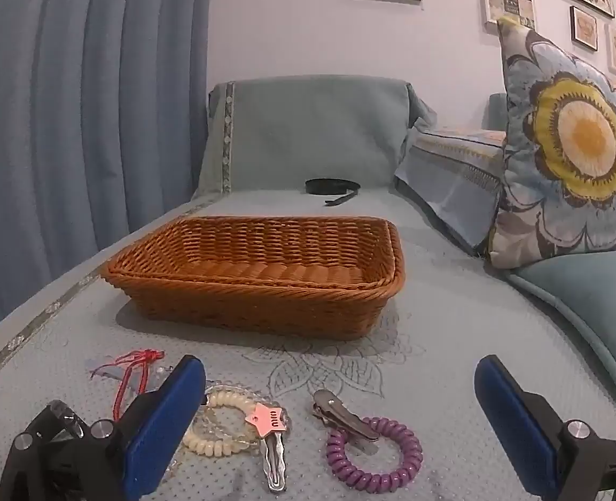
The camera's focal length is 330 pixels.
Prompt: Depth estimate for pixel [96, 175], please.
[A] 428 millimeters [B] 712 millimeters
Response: B

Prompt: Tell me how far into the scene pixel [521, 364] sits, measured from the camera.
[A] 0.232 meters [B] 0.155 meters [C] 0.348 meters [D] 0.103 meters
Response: A

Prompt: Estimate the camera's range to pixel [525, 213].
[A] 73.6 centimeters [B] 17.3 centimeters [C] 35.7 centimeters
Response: C

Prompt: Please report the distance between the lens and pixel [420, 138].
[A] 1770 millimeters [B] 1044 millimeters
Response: B

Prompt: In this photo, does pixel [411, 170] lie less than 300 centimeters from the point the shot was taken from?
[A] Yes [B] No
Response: A

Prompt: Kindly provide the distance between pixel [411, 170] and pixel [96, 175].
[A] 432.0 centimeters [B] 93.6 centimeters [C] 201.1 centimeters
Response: B

